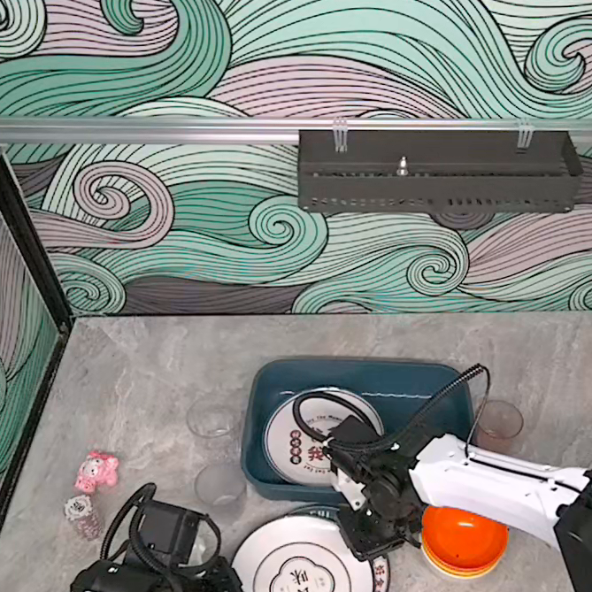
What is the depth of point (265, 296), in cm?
125.1
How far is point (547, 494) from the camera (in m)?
0.554
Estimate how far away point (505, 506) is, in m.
0.588
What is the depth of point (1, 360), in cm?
107.2
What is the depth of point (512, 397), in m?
1.129
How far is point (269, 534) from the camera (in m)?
0.920
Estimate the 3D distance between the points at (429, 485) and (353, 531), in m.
0.200
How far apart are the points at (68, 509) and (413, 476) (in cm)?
52.5
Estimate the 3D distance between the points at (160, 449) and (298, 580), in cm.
33.4
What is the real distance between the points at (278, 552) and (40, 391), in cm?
58.9
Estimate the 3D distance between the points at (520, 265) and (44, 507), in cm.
92.4
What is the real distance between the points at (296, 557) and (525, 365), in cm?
55.4
